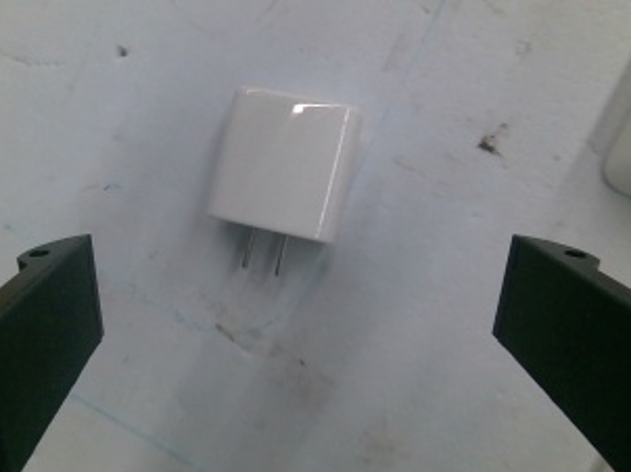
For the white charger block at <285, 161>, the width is 5 cm.
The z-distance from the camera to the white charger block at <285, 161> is 16 cm.
